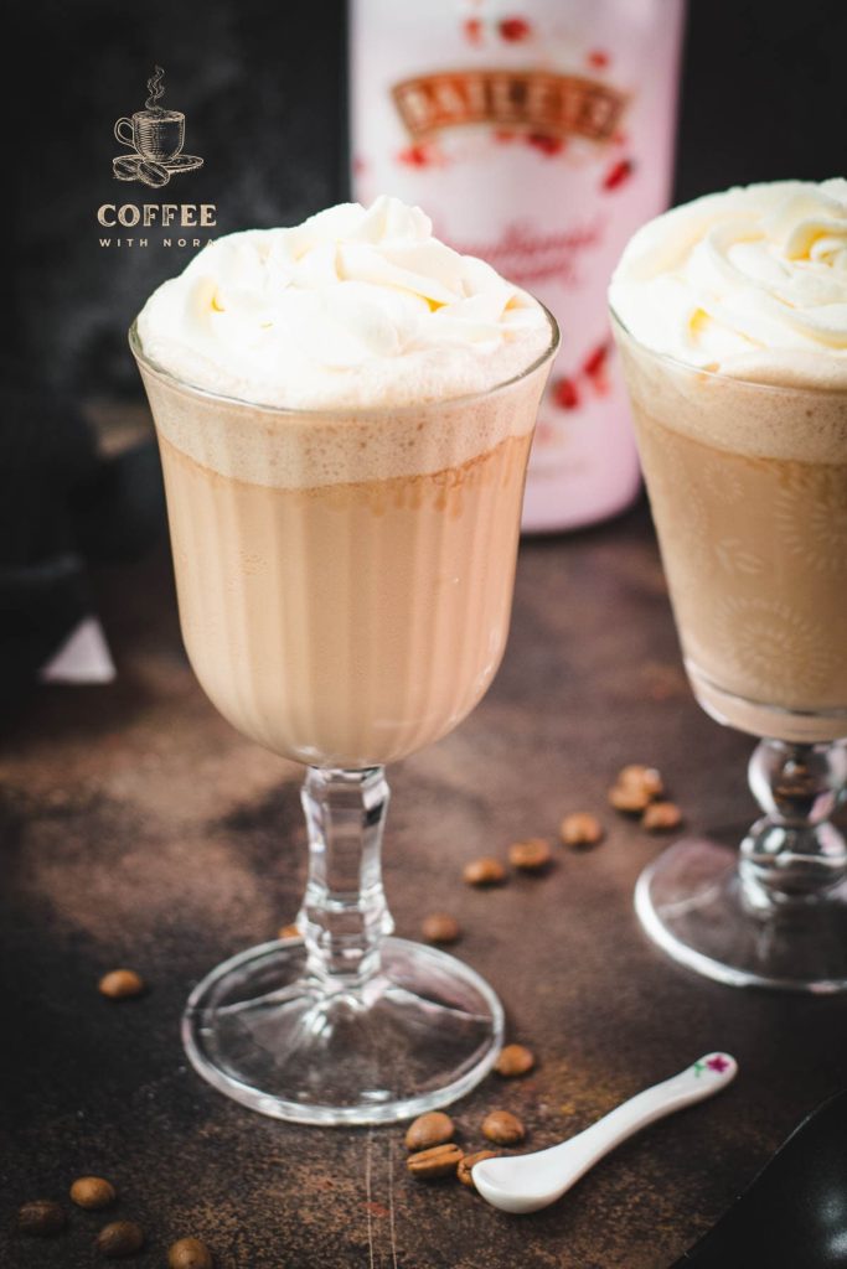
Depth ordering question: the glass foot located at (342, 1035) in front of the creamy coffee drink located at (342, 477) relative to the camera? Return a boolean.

false

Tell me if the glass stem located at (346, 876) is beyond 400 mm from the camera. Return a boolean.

true

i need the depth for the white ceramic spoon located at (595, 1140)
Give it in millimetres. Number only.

524

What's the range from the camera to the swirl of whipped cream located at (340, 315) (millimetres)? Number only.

485

